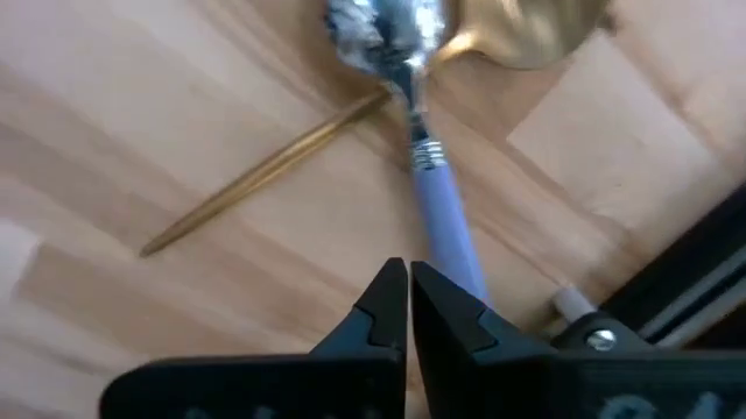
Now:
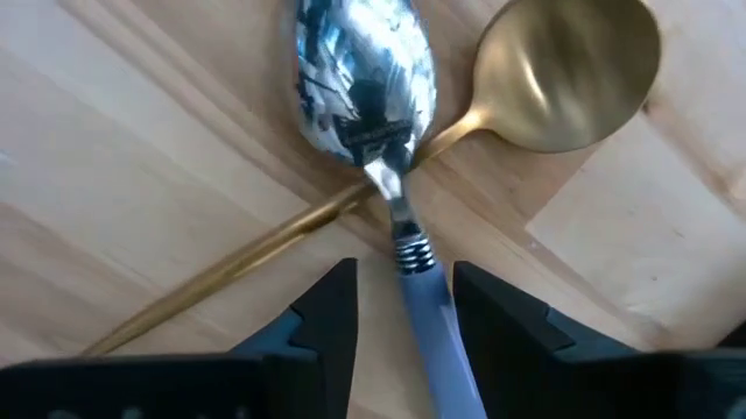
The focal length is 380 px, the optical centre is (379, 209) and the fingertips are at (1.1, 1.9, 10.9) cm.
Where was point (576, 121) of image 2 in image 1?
[545, 38]
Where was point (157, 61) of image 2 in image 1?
out of view
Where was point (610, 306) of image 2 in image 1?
[581, 209]
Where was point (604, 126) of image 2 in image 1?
[568, 42]
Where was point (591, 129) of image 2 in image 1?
[558, 45]
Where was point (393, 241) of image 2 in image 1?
[407, 143]
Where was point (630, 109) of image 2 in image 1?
[588, 25]
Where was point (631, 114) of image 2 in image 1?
[589, 30]
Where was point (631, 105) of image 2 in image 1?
[589, 21]
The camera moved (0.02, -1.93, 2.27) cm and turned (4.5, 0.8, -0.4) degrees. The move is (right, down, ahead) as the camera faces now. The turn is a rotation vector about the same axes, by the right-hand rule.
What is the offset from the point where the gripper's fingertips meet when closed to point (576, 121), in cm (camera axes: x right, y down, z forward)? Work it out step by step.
Match in image 1: (545, 38)
Lens distortion: small
Corrected for the turn = (545, 38) rotated by (-4.5, -0.8, 0.4) degrees = (535, 75)
Shift in y = 75 − 121 = -46 px
Pixels from centre = 75 − 209 = -134 px
Depth = (focal length × move down − pixels from centre × move ahead) ÷ shift = (380 × (-1.93) − (-134) × 2.27) ÷ (-46) = (-733.4 − (-304.18)) ÷ (-46) = -429.22 ÷ (-46) = 9.3 cm
Right of the camera = (x − centre x) × depth ÷ focal length = (576 − 379) × 9.3 ÷ 380 = 4.8 cm
Down from the camera = (y − centre y) × depth ÷ focal length = (121 − 209) × 9.3 ÷ 380 = -2.2 cm
From the fingertips = (right, down, depth) − fingertips = (4.8, -2.2, 9.3) − (1.1, 1.9, 10.9) = (3.7, -4.1, -1.6) cm
Between the fingers? no
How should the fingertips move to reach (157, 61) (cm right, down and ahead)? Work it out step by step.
Match in image 1: out of view, so can't triangulate
Estimated depth ≈ 9.0 cm
Right of the camera = (x − centre x) × depth ÷ focal length = (157 − 379) × 9.0 ÷ 380 = -5.3 cm
Down from the camera = (y − centre y) × depth ÷ focal length = (61 − 209) × 9.0 ÷ 380 = -3.5 cm
From the fingertips = (right, down, depth) − fingertips = (-5.3, -3.5, 9.0) − (1.1, 1.9, 10.9) = (-6.4, -5.4, -1.9) cm
Between the fingers? no
